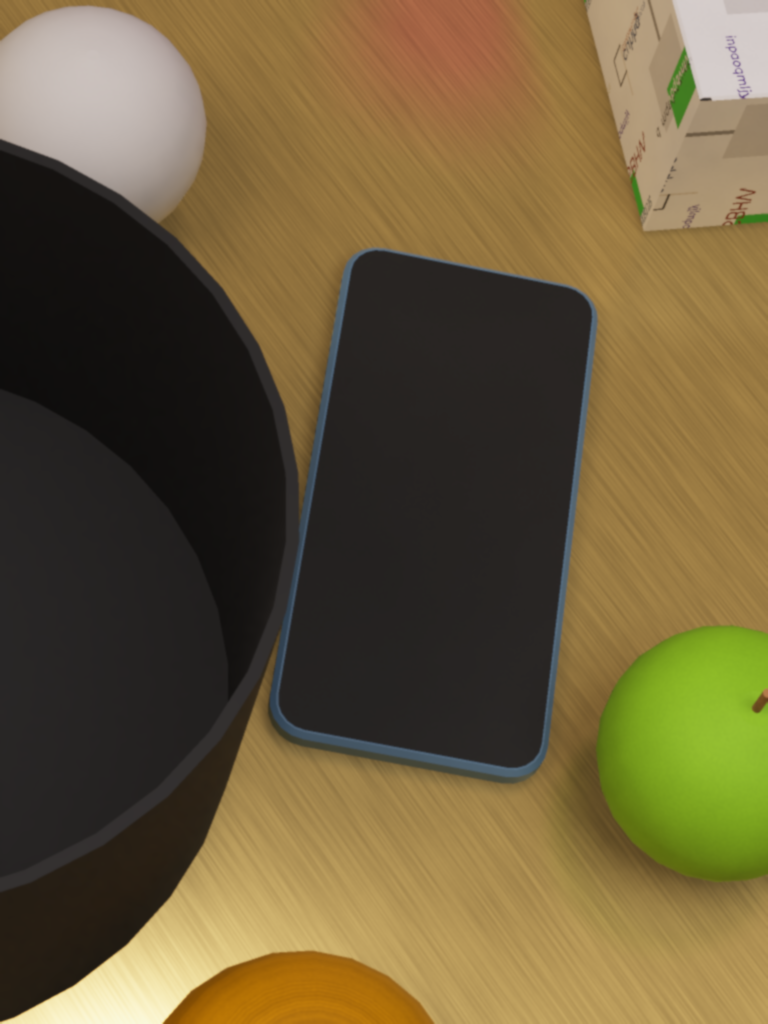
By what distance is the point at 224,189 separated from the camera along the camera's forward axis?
759mm

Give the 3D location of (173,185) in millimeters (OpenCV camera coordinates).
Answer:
(-58, -90, 710)

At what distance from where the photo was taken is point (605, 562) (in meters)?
0.722

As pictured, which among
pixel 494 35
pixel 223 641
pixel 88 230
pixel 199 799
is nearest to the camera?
pixel 199 799

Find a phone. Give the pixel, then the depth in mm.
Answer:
(438, 519), 711 mm

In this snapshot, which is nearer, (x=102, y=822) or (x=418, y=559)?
(x=102, y=822)

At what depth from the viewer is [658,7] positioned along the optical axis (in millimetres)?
741

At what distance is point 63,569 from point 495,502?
121 millimetres

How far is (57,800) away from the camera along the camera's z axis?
663 mm

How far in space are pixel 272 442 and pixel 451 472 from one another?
0.126 metres

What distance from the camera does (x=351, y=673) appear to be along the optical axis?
68.6 cm

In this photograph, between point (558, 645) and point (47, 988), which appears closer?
point (47, 988)

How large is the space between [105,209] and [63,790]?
153 mm

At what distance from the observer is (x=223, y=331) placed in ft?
2.006

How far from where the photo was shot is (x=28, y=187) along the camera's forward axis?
0.626m

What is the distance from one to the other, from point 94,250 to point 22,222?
2.0cm

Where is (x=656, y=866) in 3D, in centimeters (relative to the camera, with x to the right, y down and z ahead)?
(7.3, 9.4, 68.3)

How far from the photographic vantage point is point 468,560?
0.706m
